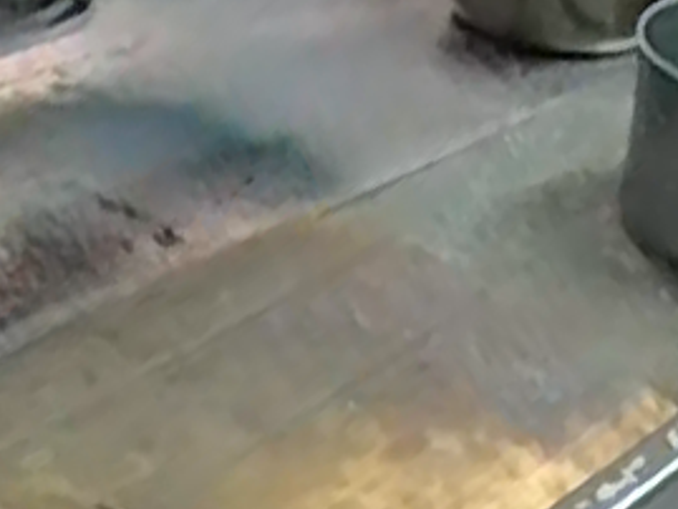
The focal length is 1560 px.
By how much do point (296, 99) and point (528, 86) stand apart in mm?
118

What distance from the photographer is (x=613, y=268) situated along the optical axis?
0.635 meters

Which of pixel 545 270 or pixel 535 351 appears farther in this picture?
pixel 545 270

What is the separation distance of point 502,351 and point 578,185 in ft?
0.548

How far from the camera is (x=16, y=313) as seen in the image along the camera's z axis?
0.617 meters

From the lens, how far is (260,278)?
0.570m

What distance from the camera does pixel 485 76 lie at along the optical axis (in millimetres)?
806

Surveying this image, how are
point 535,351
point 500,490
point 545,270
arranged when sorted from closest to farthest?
point 500,490, point 535,351, point 545,270

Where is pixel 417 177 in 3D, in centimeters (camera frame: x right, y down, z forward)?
(3.5, -3.5, 70.3)

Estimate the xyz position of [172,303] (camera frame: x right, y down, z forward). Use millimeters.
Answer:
(-59, 18, 558)

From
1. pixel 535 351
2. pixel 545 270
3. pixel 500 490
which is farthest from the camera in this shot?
pixel 545 270

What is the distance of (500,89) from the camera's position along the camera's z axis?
79.2 cm

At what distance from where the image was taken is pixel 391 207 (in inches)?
26.89

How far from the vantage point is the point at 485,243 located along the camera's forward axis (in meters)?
0.661

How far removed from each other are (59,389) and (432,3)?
0.455 meters

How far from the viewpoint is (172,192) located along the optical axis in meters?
0.701

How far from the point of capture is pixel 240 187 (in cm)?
69.5

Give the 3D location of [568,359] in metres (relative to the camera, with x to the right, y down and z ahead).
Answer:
(0.080, 0.036, 0.541)

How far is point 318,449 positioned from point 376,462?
0.061 feet

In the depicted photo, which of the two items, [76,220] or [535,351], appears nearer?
[535,351]

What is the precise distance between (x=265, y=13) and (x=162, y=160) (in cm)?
16.4

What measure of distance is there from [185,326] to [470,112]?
272 mm
